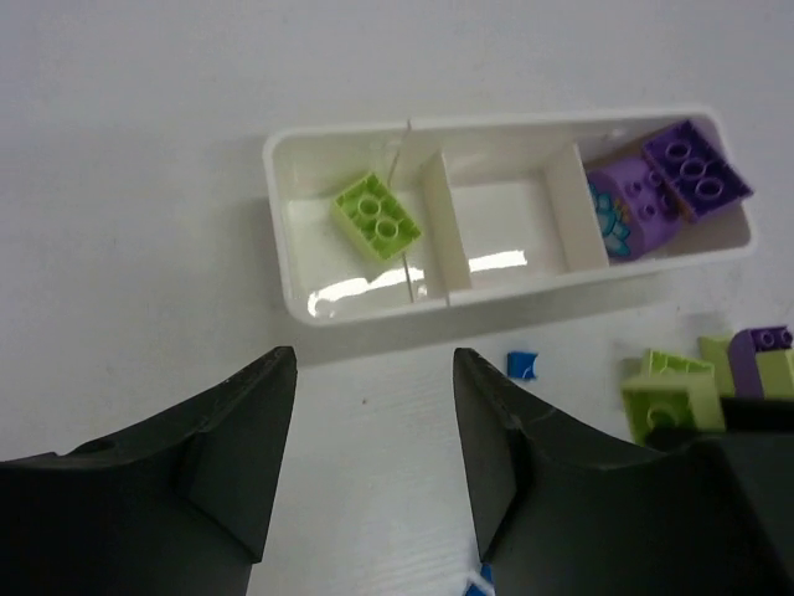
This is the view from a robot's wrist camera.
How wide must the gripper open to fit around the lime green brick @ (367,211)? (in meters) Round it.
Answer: The physical width of the lime green brick @ (367,211) comes out to 0.05 m.
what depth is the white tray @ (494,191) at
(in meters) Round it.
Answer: In this image, the depth of the white tray @ (494,191) is roughly 0.32 m.
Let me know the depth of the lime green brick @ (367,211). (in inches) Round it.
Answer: From the viewpoint of this photo, the lime green brick @ (367,211) is 11 in away.
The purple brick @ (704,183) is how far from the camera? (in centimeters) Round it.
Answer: Looking through the camera, the purple brick @ (704,183) is about 28 cm away.
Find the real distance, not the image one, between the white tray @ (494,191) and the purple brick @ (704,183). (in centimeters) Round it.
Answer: The purple brick @ (704,183) lies at a distance from the white tray @ (494,191) of about 12 cm.
